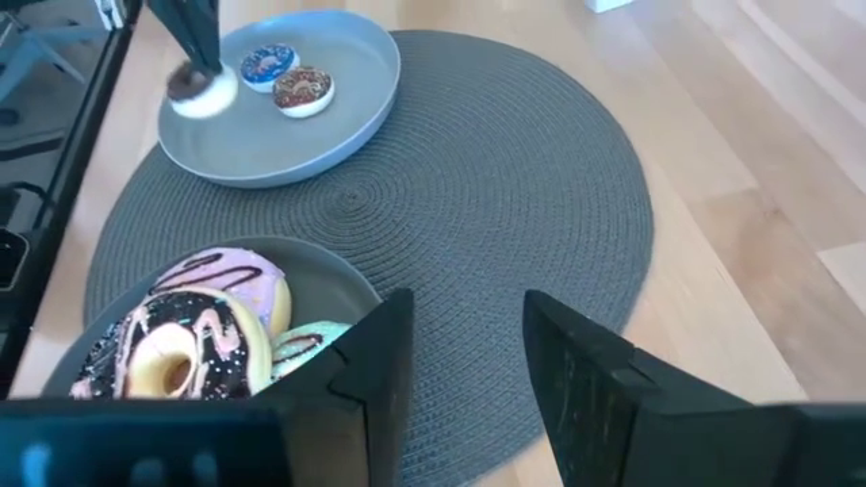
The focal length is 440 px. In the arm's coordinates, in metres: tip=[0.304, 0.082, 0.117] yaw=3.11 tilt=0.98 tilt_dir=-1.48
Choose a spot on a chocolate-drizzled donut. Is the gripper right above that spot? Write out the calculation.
Chocolate-drizzled donut: pixel (184, 351)
Spot straight below the gripper: (498, 428)
Offset right in the picture ~ -0.128 m
Offset up in the picture ~ 0.021 m
Picture right, in the arm's axes = (cos(yaw), sin(yaw)) = (cos(3.11), sin(3.11)) = (-1.000, 0.032)
Picture up, in the arm's axes = (-sin(yaw), cos(yaw)) = (-0.032, -1.000)
Move = offset right * picture right + offset up * picture up = -0.128 * (-1.000, 0.032) + 0.021 * (-0.032, -1.000) = (0.127, -0.025) m
New position = tip + move = (0.304, 0.082) + (0.127, -0.025) = (0.431, 0.057) m
Length of the move = sqrt(0.127**2 + (-0.025)**2) = 0.129 m
Lined up (within 0.02 m)? 0.129 >= 0.02, so no
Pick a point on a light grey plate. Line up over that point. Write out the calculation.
Light grey plate: pixel (248, 148)
Spot straight below the gripper: (498, 428)
Offset right in the picture ~ -0.169 m
Offset up in the picture ~ 0.200 m
Picture right, in the arm's axes = (cos(yaw), sin(yaw)) = (cos(3.11), sin(3.11)) = (-1.000, 0.032)
Picture up, in the arm's axes = (-sin(yaw), cos(yaw)) = (-0.032, -1.000)
Move = offset right * picture right + offset up * picture up = -0.169 * (-1.000, 0.032) + 0.200 * (-0.032, -1.000) = (0.163, -0.205) m
New position = tip + move = (0.304, 0.082) + (0.163, -0.205) = (0.467, -0.123) m
Length of the move = sqrt(0.163**2 + (-0.205)**2) = 0.262 m
Lined up already (within 0.02 m)? 0.262 >= 0.02, so no
